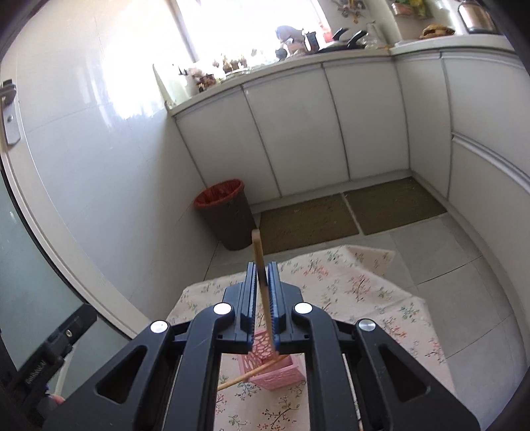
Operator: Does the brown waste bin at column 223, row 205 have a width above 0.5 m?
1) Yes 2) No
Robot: 2
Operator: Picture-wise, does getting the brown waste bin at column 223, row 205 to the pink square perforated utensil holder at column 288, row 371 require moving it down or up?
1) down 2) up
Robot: 1
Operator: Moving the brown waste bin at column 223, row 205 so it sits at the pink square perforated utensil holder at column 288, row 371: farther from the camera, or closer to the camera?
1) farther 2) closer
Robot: 2
